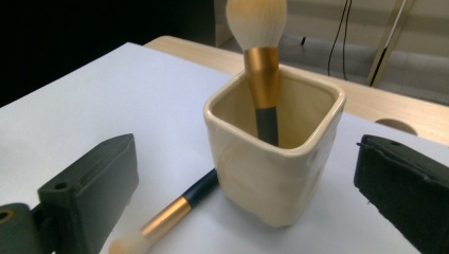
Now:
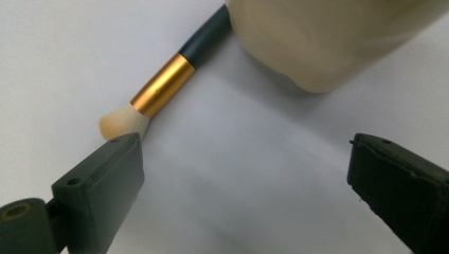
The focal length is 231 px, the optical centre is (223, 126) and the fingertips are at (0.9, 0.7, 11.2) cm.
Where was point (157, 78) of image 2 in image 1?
[163, 212]
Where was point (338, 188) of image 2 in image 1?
out of view
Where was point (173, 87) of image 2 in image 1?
[174, 220]
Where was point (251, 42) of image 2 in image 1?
[230, 190]
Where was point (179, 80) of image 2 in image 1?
[179, 215]
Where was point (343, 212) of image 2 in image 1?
out of view
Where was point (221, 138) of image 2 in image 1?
out of view
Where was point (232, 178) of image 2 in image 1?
out of view
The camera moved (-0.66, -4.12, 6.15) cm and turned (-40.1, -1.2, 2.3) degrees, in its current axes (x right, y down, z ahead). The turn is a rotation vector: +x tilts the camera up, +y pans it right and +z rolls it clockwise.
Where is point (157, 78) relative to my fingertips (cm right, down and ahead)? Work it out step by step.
Same point in image 1: (163, 212)
Lens distortion: small
Without the rotation = (163, 212) rotated by (40.1, 1.2, -2.3) degrees = (169, 46)
Parallax in y = 46 - 78 = -32 px
Pixels from centre = 46 - 126 = -80 px
Depth = (focal length · move down - pixels from centre · move ahead) / parallax = (231 · (-4.12) - (-80) · 6.15) / (-32) = (-951.72 - (-492)) / (-32) = -459.72 / (-32) = 14.4 cm
Right of the camera = (x - centre x) · depth / focal length = (157 - 223) · 14.4 / 231 = -4.1 cm
Down from the camera = (y - centre y) · depth / focal length = (78 - 126) · 14.4 / 231 = -3.0 cm
From the fingertips = (right, down, depth) - fingertips = (-4.1, -3.0, 14.4) - (0.9, 0.7, 11.2) = (-5.0, -3.7, 3.2) cm
Is that point where the fingertips would close? no
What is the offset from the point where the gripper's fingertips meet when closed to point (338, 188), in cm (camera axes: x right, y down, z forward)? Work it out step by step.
Same point in image 1: out of view, so can't triangulate
Depth by eye ≈ 14.4 cm
Right of the camera = (x - centre x) · depth / focal length = (338 - 223) · 14.4 / 231 = 7.2 cm
Down from the camera = (y - centre y) · depth / focal length = (188 - 126) · 14.4 / 231 = 3.9 cm
From the fingertips = (right, down, depth) - fingertips = (7.2, 3.9, 14.4) - (0.9, 0.7, 11.2) = (6.3, 3.2, 3.2) cm
Is that point where the fingertips would close? no
